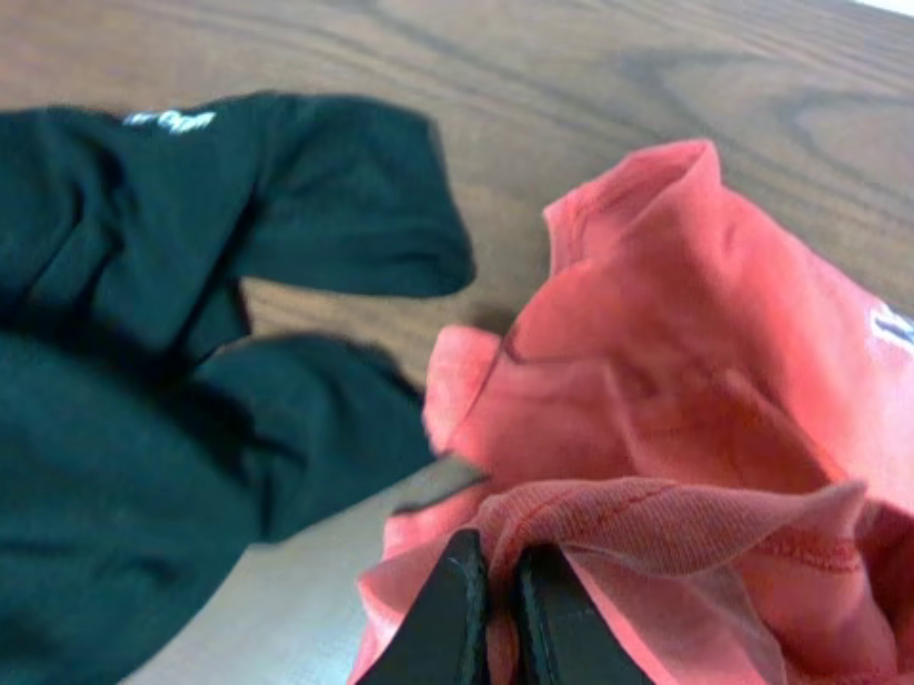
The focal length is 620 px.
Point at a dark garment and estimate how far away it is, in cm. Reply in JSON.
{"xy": [107, 453], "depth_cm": 24.9}
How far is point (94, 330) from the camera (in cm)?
29.0
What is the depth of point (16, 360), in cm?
24.3
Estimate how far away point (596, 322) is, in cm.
29.3
